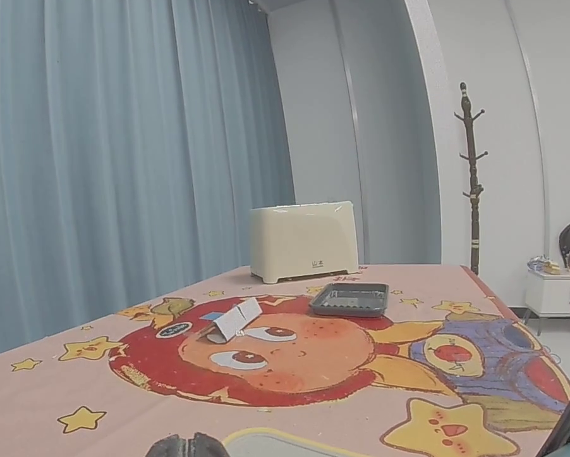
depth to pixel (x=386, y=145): 2801 mm
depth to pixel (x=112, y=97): 1153 mm
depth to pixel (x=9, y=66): 734 mm
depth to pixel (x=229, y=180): 1973 mm
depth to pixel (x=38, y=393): 214 mm
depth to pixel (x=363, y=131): 2862 mm
